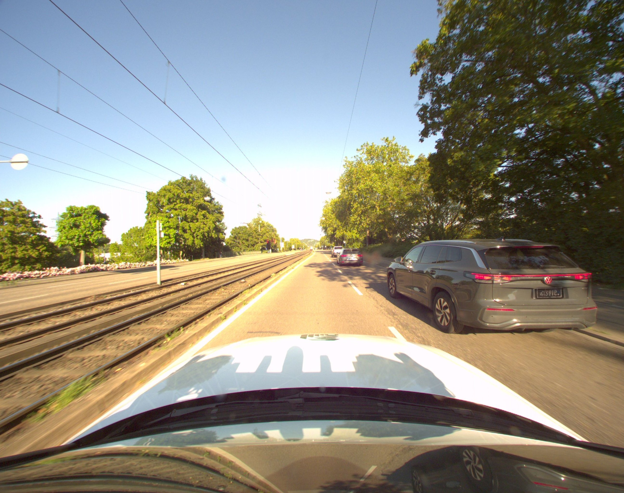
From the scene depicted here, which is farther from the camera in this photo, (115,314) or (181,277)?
(181,277)

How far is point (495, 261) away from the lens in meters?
3.13

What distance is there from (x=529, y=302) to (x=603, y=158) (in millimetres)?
8986

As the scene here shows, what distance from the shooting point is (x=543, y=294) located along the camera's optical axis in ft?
8.74

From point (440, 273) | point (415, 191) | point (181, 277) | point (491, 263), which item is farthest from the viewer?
point (415, 191)

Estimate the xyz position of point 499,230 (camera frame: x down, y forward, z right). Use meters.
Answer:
(-0.73, 11.43, 8.95)

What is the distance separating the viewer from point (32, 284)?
49.4 feet

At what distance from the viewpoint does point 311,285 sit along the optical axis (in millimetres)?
9209

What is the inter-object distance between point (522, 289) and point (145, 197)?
4896 centimetres

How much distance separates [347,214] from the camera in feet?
146

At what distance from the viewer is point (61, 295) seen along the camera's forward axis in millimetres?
10237

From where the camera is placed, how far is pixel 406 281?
18.9ft

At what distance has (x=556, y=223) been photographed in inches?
334

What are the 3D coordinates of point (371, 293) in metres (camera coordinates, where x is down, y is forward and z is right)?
(1.56, 7.59, 1.78)

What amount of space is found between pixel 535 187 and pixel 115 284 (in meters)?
20.9

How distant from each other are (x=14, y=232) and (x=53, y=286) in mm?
21968

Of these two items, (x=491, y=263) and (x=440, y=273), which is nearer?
(x=491, y=263)

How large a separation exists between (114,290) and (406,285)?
12850 mm

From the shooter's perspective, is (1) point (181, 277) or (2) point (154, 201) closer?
(1) point (181, 277)

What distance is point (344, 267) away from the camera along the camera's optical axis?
17446mm

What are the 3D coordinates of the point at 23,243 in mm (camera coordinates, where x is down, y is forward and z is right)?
(-221, 27773, -34848)

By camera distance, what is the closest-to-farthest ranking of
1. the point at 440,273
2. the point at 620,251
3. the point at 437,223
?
the point at 440,273 → the point at 620,251 → the point at 437,223

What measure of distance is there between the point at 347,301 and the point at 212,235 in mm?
40792
